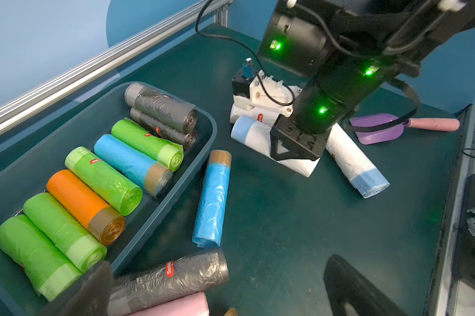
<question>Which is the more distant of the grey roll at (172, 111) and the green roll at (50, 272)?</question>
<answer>the grey roll</answer>
